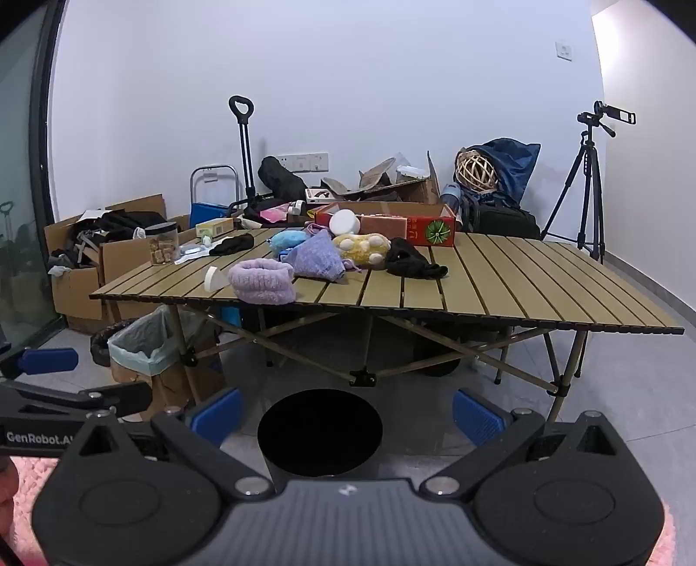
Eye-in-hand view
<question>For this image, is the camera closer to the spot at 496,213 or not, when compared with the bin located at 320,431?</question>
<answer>no</answer>
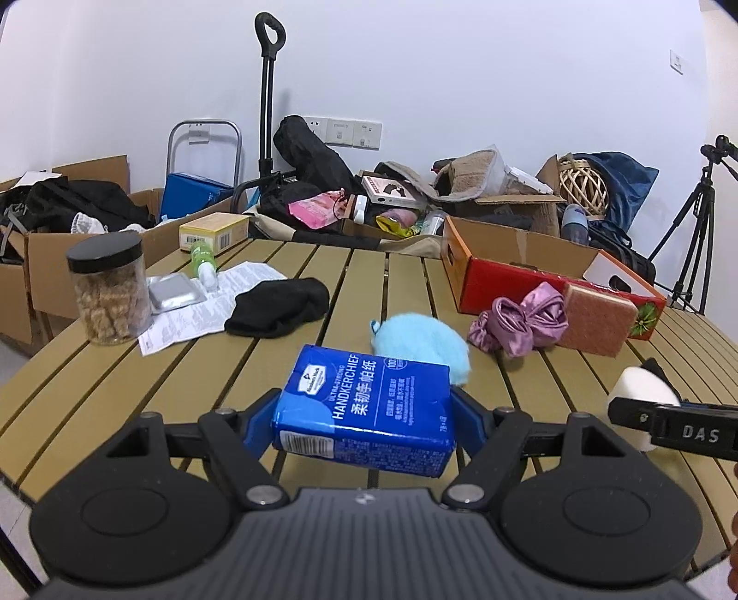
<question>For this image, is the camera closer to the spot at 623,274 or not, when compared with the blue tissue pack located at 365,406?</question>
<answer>no</answer>
